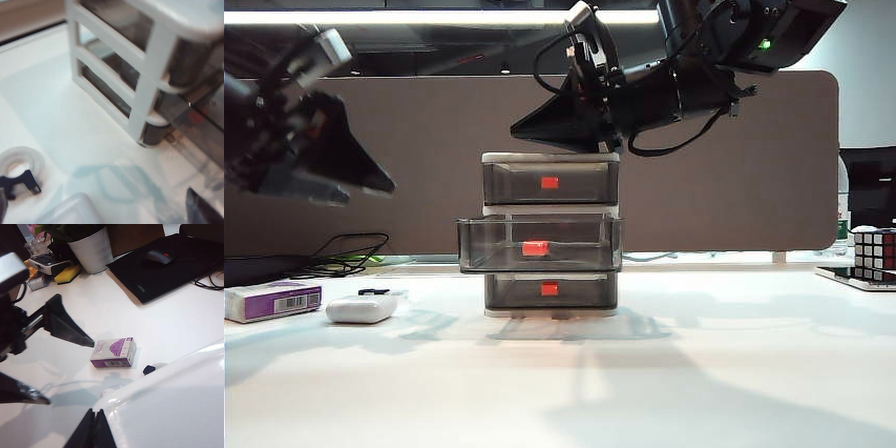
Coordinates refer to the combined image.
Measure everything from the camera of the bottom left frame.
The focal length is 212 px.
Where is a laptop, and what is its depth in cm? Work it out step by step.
Location: (174, 261)
Edges: (123, 284), (215, 242)
Size in the image = √((215 − 123)² + (284 − 242)²) = 101 px
Physical size ≈ 29.8 cm
Distance = focal length × physical size / size in the image = 212 × 29.8 / 101 = 62.6 cm
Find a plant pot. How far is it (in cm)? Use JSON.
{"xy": [90, 247], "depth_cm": 78.0}
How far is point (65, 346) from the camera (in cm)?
50.6
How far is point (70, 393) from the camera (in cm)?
38.2
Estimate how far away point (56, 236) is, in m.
0.769
